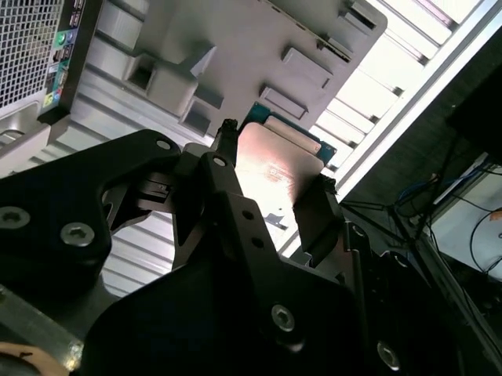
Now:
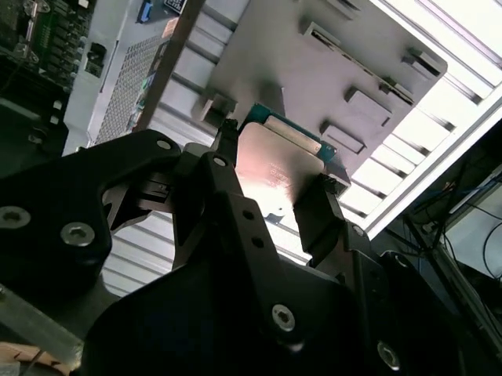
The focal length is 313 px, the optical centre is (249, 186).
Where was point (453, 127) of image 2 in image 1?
[402, 91]
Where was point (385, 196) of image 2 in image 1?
[336, 168]
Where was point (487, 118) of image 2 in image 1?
[436, 81]
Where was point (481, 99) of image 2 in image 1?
[427, 60]
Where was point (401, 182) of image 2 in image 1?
[352, 152]
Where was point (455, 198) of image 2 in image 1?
[439, 189]
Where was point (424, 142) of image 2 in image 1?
[373, 109]
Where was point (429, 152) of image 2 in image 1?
[378, 119]
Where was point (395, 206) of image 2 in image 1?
[348, 179]
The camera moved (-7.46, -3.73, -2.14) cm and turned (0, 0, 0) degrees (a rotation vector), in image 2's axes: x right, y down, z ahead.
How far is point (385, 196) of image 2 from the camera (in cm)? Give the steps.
Match in image 1: (336, 168)
Lens distortion: small
With the camera's turn undone = (336, 168) rotated by (0, 0, 0) degrees = (336, 168)
Disparity in x = 336 - 385 = -49 px
Pixels from centre = 336 - 249 = 87 px
Depth = (focal length × move right - pixels from centre × move ahead) / disparity = (313 × (-7.46) - 87 × (-2.14)) / (-49) = (-2334.98 - (-186.18)) / (-49) = -2148.8 / (-49) = 43.9 cm
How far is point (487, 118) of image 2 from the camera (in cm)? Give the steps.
Match in image 1: (436, 81)
Lens distortion: small
With the camera's turn undone = (436, 81) rotated by (0, 0, 0) degrees = (436, 81)
Disparity in x = 436 - 487 = -51 px
Pixels from centre = 436 - 249 = 187 px
Depth = (focal length × move right - pixels from centre × move ahead) / disparity = (313 × (-7.46) - 187 × (-2.14)) / (-51) = (-2334.98 - (-400.18)) / (-51) = -1934.8 / (-51) = 37.9 cm
